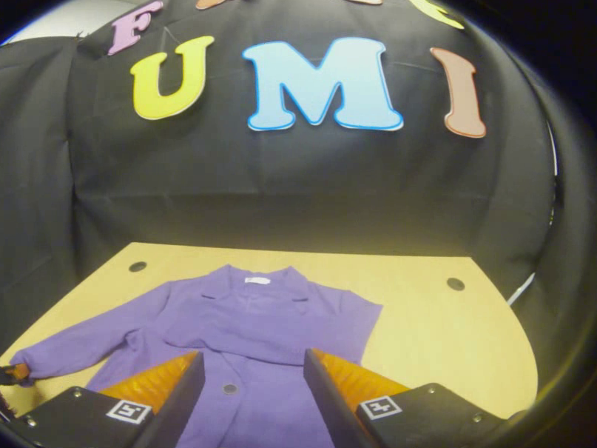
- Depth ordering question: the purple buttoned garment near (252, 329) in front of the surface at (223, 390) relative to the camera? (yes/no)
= no
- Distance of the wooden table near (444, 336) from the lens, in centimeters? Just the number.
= 32.4
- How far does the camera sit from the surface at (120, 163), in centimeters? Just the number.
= 58.5
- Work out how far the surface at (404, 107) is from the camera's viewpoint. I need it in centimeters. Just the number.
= 45.4
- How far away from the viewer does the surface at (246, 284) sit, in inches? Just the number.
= 18.6
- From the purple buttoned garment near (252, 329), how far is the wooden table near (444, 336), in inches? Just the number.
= 13.6
